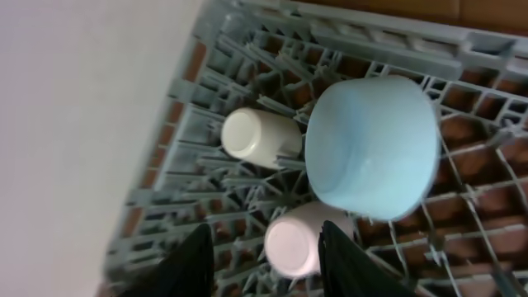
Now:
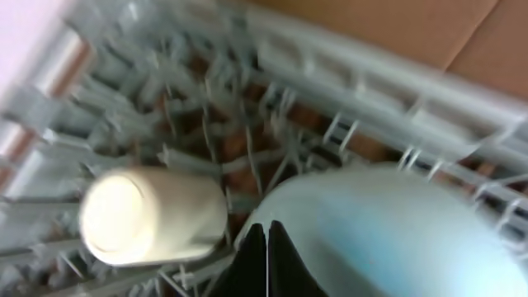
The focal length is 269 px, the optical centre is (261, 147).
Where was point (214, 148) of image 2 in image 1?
[289, 100]
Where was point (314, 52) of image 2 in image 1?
[343, 23]
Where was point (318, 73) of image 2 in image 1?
[350, 35]
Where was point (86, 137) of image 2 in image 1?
[208, 107]
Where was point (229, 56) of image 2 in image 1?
[293, 37]
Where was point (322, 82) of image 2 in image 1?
[353, 41]
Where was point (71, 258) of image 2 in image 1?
[209, 181]
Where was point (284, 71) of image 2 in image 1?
[329, 39]
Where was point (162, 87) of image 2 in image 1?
[252, 66]
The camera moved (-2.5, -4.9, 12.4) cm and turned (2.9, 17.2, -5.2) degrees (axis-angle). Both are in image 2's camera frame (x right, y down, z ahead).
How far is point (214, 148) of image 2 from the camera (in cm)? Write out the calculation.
In image 1: (289, 100)
Lens distortion: small
Corrected for the turn = (289, 100) rotated by (-2.9, -17.2, 5.2) degrees = (211, 113)
Disparity in y = 113 - 148 = -35 px
Pixels from centre = 113 - 147 = -34 px
Depth = (focal length * move down - pixels from centre * move ahead) / disparity = (269 * (-4.9) - (-34) * 12.4) / (-35) = (-1318.1 - (-421.6)) / (-35) = -896.5 / (-35) = 25.6 cm
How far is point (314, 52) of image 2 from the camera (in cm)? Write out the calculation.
In image 1: (343, 23)
Lens distortion: small
Corrected for the turn = (343, 23) rotated by (-2.9, -17.2, 5.2) degrees = (269, 48)
Disparity in x = 269 - 314 = -45 px
Pixels from centre = 269 - 261 = 8 px
Depth = (focal length * move right - pixels from centre * move ahead) / disparity = (269 * (-2.5) - 8 * 12.4) / (-45) = (-672.5 - 99.2) / (-45) = -771.7 / (-45) = 17.1 cm
